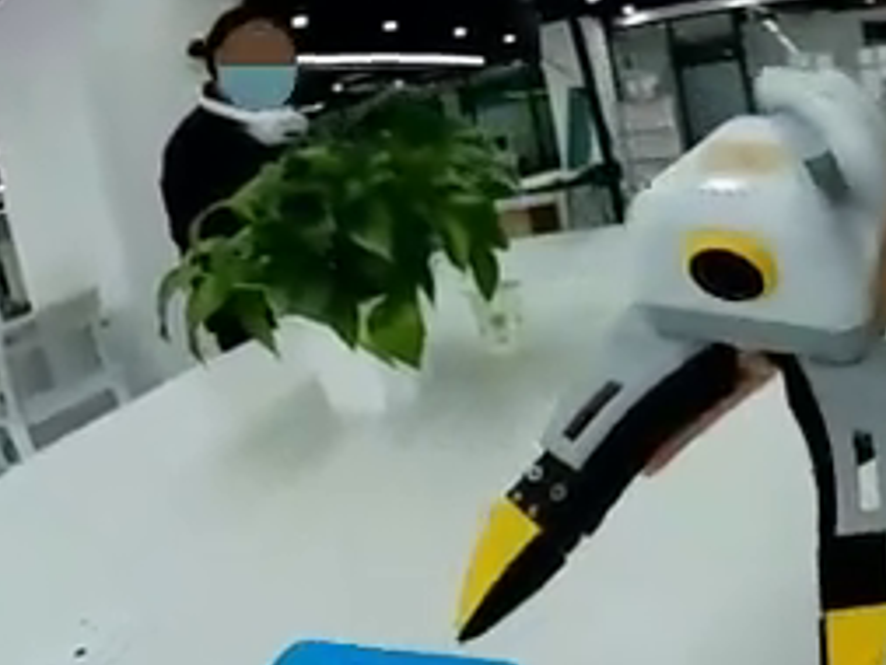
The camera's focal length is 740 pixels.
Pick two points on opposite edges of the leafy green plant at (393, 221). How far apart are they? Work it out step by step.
Real span ≈ 33.1 cm
Opposite edges: (254, 334), (493, 140)
Span in pixels = √((493 − 254)² + (334 − 140)²) = 308 px
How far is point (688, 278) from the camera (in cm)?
20.9
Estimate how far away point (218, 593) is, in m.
0.501
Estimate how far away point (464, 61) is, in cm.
548.8
